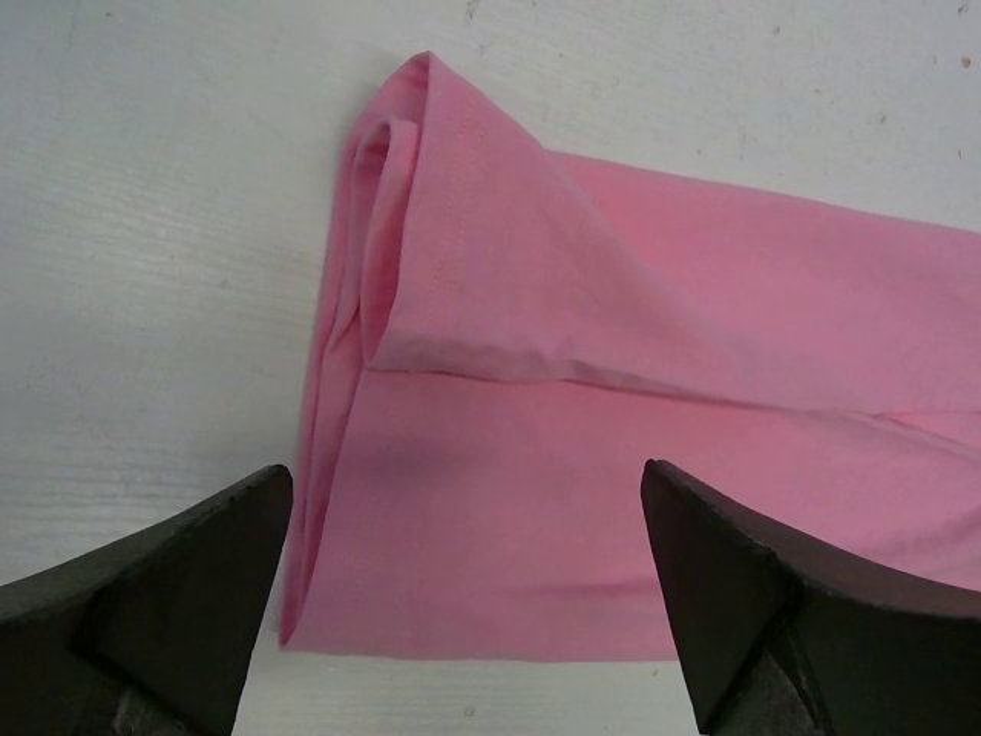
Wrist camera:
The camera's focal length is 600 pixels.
Prompt: Along the gripper's pointing direction, would the pink cloth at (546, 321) lie beyond a 20 centimetres advance?
Response: No.

Prompt: For alignment with the pink cloth, what lateral step should the arm take? (Unit: cm)
Response: Right 2.5 centimetres.

